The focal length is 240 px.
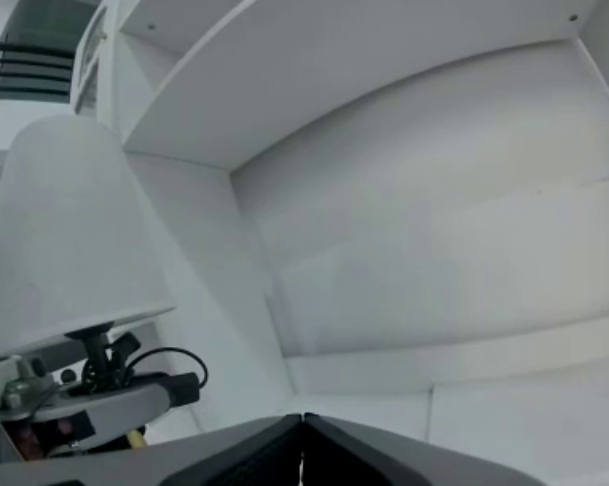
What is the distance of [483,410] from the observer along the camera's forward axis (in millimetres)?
222

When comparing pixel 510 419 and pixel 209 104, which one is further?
pixel 209 104

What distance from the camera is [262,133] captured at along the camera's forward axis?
0.40 m

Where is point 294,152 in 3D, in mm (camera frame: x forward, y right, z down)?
(448, -19, -170)

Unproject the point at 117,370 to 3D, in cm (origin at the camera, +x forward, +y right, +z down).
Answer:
(14.6, -15.3, 9.6)

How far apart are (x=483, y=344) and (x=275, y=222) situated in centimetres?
42.1

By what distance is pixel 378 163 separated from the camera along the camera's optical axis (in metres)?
0.38

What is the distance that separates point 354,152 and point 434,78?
173mm

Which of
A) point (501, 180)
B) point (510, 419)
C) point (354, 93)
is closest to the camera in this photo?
point (510, 419)

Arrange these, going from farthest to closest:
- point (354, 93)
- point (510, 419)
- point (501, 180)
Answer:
point (354, 93), point (501, 180), point (510, 419)

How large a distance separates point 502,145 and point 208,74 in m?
0.39

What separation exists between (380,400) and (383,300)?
176mm

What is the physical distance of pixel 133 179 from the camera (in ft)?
1.01

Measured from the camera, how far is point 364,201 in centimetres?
38.9

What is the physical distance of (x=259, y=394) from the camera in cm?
36.9

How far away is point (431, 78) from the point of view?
326 mm

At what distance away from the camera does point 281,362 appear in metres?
0.45

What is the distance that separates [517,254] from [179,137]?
1.709ft

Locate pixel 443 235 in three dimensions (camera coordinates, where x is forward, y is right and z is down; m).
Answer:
(0.330, 0.205, -0.017)

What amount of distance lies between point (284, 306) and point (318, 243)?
0.15m

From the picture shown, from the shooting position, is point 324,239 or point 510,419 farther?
point 324,239

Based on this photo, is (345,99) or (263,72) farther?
(345,99)

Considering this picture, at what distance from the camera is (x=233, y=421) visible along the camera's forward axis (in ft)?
0.99
